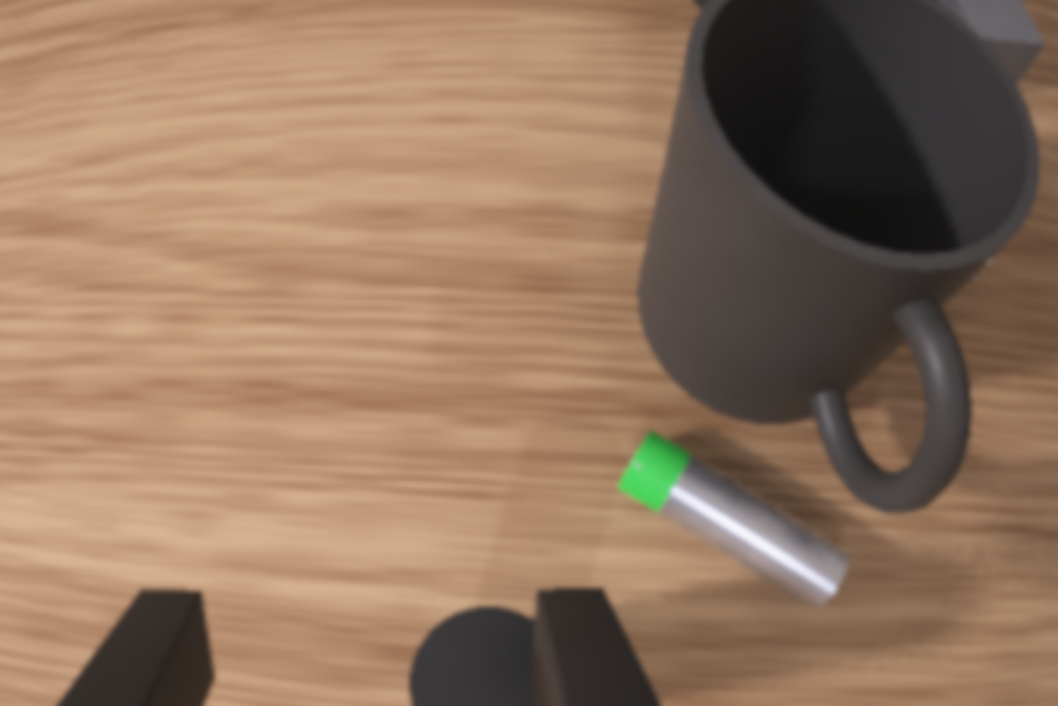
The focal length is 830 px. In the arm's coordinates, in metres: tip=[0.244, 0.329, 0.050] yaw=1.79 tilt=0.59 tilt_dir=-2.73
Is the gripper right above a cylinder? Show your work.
Cylinder: at (479, 685)
Where the gripper would land: (457, 644)
Error right in the image ≈ 0.012 m
Error up in the image ≈ -0.008 m
Image right, in the arm's axes = (cos(yaw), sin(yaw)) = (cos(1.79), sin(1.79)) = (-0.217, 0.976)
Image up, in the arm's axes = (-sin(yaw), cos(yaw)) = (-0.976, -0.217)
Move = error right × image right + error up × image up = 0.012 × (-0.217, 0.976) + (-0.008) × (-0.976, -0.217) = (0.005, 0.013) m
New position = tip + move = (0.244, 0.329) + (0.005, 0.013) = (0.249, 0.342) m
Distance to move = √(0.005² + 0.013²) = 0.014 m
Lined up (within 0.02 m)? 0.014 < 0.02, so yes
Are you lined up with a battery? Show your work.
Battery: at (734, 520)
Where the gripper would land: (457, 644)
Error right in the image ≈ 0.074 m
Error up in the image ≈ 0.029 m
Image right, in the arm's axes = (cos(yaw), sin(yaw)) = (cos(1.79), sin(1.79)) = (-0.217, 0.976)
Image up, in the arm's axes = (-sin(yaw), cos(yaw)) = (-0.976, -0.217)
Move = error right × image right + error up × image up = 0.074 × (-0.217, 0.976) + 0.029 × (-0.976, -0.217) = (-0.044, 0.066) m
New position = tip + move = (0.244, 0.329) + (-0.044, 0.066) = (0.200, 0.395) m
Distance to move = √((-0.044)² + 0.066²) = 0.079 m
Lined up (within 0.02 m)? 0.079 ≥ 0.02, so no
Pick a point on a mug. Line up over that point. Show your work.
Mug: at (859, 160)
Where the gripper would land: (457, 644)
Error right in the image ≈ 0.118 m
Error up in the image ≈ 0.121 m
Image right, in the arm's axes = (cos(yaw), sin(yaw)) = (cos(1.79), sin(1.79)) = (-0.217, 0.976)
Image up, in the arm's axes = (-sin(yaw), cos(yaw)) = (-0.976, -0.217)
Move = error right × image right + error up × image up = 0.118 × (-0.217, 0.976) + 0.121 × (-0.976, -0.217) = (-0.144, 0.089) m
New position = tip + move = (0.244, 0.329) + (-0.144, 0.089) = (0.100, 0.418) m
Distance to move = √((-0.144)² + 0.089²) = 0.169 m
Lined up before moving (within 0.02 m)? 0.169 ≥ 0.02, so no
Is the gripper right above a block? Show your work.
Block: at (994, 17)
Where the gripper would land: (457, 644)
Error right in the image ≈ 0.197 m
Error up in the image ≈ 0.195 m
Image right, in the arm's axes = (cos(yaw), sin(yaw)) = (cos(1.79), sin(1.79)) = (-0.217, 0.976)
Image up, in the arm's axes = (-sin(yaw), cos(yaw)) = (-0.976, -0.217)
Move = error right × image right + error up × image up = 0.197 × (-0.217, 0.976) + 0.195 × (-0.976, -0.217) = (-0.233, 0.150) m
New position = tip + move = (0.244, 0.329) + (-0.233, 0.150) = (0.011, 0.479) m
Distance to move = √((-0.233)² + 0.150²) = 0.277 m
Lined up (within 0.02 m)? 0.277 ≥ 0.02, so no
